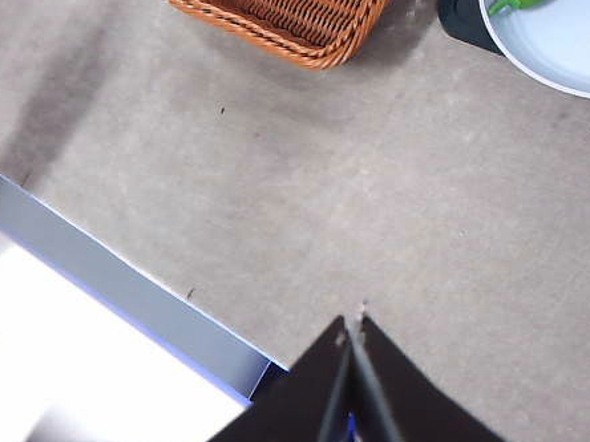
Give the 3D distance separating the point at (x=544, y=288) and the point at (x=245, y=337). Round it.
Approximately 9 in.
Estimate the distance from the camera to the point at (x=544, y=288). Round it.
That's 15 in.
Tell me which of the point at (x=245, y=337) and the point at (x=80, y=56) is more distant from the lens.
The point at (x=80, y=56) is the more distant one.
